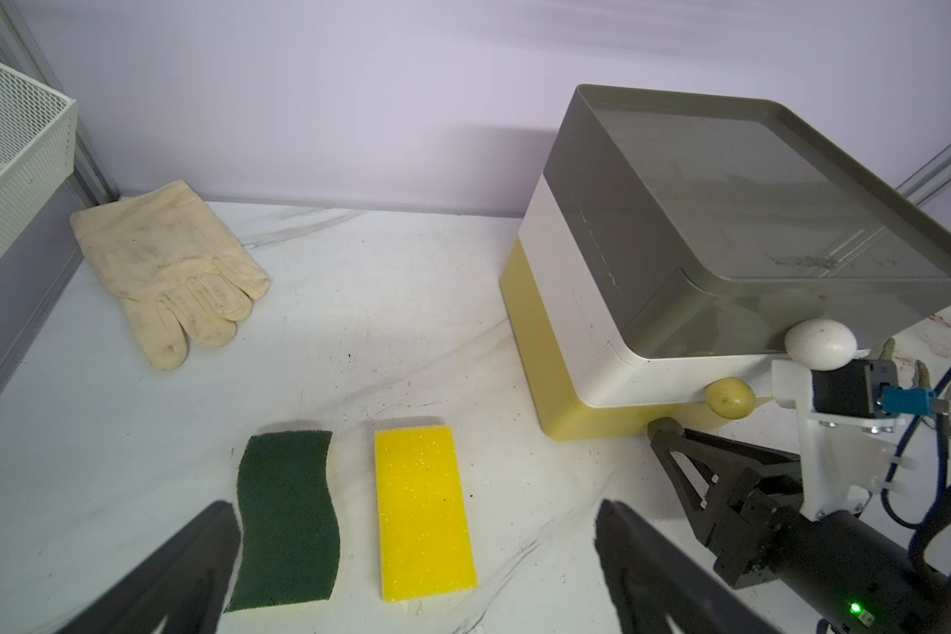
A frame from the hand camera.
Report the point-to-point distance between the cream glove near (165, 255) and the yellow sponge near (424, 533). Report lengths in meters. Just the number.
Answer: 0.386
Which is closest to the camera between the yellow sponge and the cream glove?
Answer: yellow sponge
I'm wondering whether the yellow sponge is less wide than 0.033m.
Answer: No
